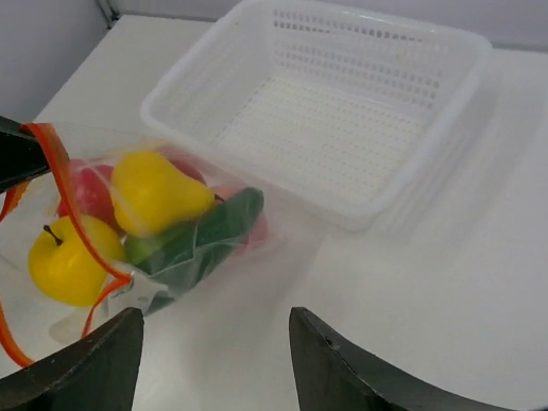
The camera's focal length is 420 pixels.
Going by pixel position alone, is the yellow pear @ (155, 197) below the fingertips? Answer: Nope.
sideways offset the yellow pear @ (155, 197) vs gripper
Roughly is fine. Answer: 5 centimeters left.
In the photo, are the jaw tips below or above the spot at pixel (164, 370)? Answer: Above.
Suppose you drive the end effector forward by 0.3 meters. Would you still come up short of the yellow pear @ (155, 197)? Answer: nope
